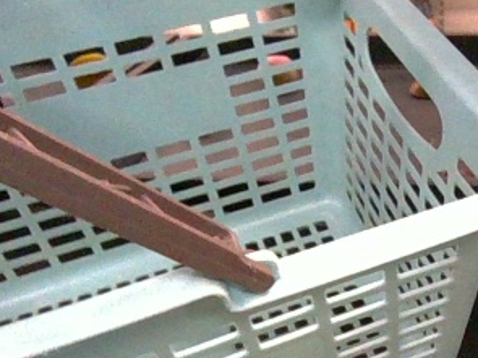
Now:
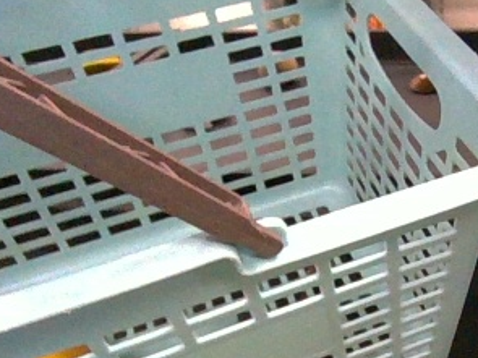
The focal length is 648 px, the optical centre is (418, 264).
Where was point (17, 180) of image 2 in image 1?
[6, 196]
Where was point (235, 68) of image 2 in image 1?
[231, 81]
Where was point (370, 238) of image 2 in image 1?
[366, 270]
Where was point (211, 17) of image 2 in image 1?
[206, 28]
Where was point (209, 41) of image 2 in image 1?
[205, 53]
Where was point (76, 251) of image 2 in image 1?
[68, 268]
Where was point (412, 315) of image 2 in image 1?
[412, 341]
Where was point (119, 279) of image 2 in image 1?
[101, 318]
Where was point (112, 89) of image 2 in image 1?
[104, 104]
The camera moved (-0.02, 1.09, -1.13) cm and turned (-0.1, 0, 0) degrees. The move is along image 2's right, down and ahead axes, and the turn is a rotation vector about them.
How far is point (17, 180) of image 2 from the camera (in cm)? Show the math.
Match in image 1: (6, 196)
Lens distortion: too large to triangulate
Depth by eye ≈ 45.0 cm
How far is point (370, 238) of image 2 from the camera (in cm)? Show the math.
Match in image 1: (366, 270)
Lens distortion: small
Without the rotation = (366, 270) rotated by (0.1, 0, 0) degrees = (366, 269)
Shift in y = 269 - 238 = 31 px
Pixels from centre = 269 - 264 = 5 px
Depth = (focal length × move down - pixels from centre × move ahead) / shift = (648 × 1.09 - 5 × (-1.13)) / 31 = (706.32 - (-5.65)) / 31 = 711.97 / 31 = 23.0 cm
